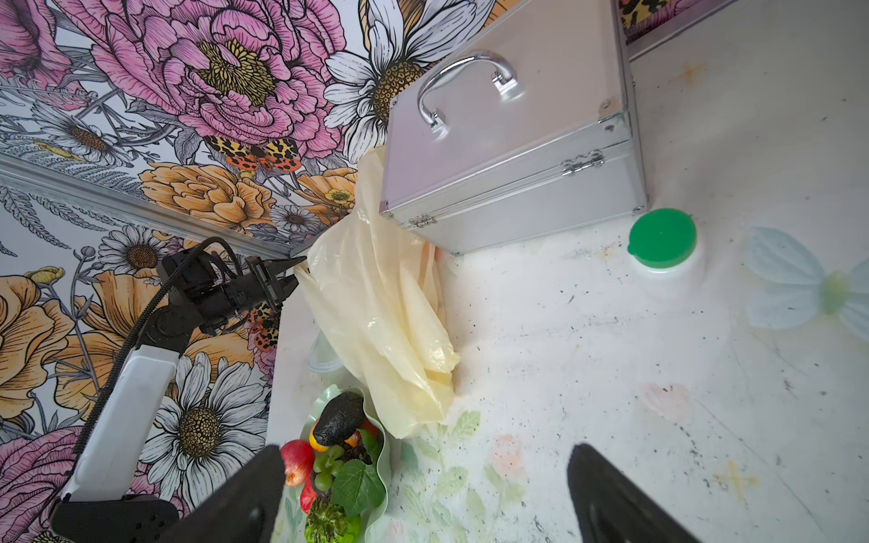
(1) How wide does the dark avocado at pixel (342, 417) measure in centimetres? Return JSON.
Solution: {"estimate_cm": 5.5}
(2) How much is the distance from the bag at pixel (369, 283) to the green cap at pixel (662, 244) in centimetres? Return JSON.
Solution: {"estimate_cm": 33.1}
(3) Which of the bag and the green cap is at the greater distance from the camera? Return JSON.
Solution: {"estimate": "bag"}
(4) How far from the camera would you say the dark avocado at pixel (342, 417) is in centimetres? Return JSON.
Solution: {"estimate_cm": 44.1}
